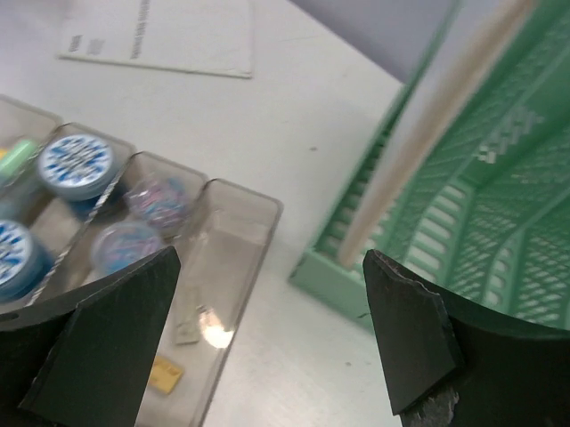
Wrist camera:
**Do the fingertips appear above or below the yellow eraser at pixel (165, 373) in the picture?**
above

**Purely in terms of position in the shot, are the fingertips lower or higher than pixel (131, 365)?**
higher

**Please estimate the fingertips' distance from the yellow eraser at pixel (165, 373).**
approximately 22.3 cm

